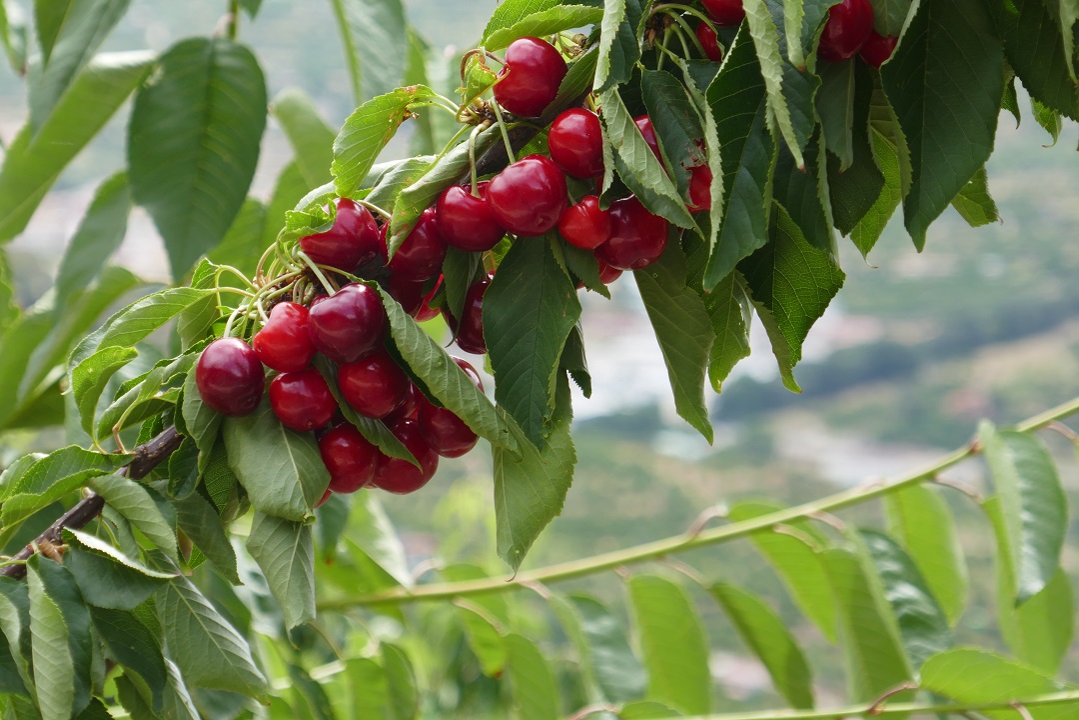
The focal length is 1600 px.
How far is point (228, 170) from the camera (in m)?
0.697
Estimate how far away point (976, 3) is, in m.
0.473
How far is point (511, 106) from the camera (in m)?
0.494
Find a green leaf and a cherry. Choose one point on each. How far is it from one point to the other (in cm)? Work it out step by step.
Green leaf: pixel (197, 144), depth ≈ 69.7 cm
Cherry: pixel (345, 239), depth ≈ 49.0 cm
Gap in the image plane ≈ 10.6 cm
Depth gap = 69.7 − 49.0 = 20.7 cm
Total distance = √(gap in the image plane² + depth gap²) = √(10.6² + 20.7²) = 23.3 cm
